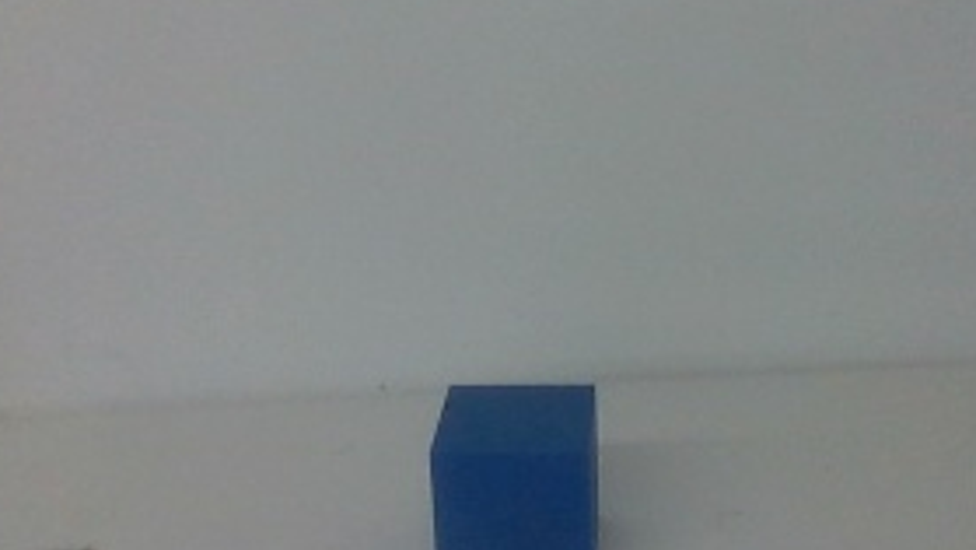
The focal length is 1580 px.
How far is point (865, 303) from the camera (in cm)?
66.5
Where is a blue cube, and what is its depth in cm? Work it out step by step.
Position in the image: (512, 450)
Edges: (432, 488), (596, 488)
Size in the image = 596 − 432 = 164 px
Real size ≈ 5.2 cm
Distance from the camera = focal length × real size / size in the image = 1580 × 5.2 / 164 = 50.1 cm
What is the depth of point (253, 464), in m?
0.620
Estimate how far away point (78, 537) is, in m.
0.569
